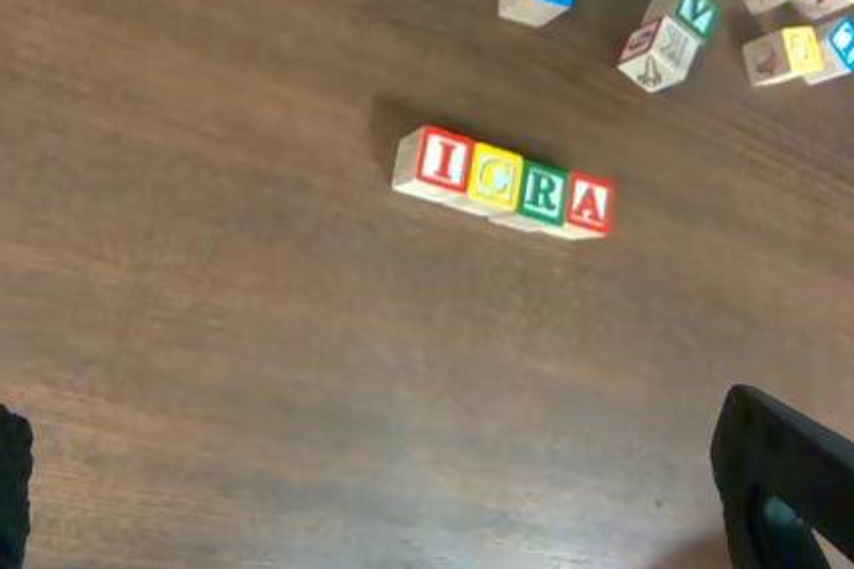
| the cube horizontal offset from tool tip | 13.1 cm right |
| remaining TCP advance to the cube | 25.3 cm |
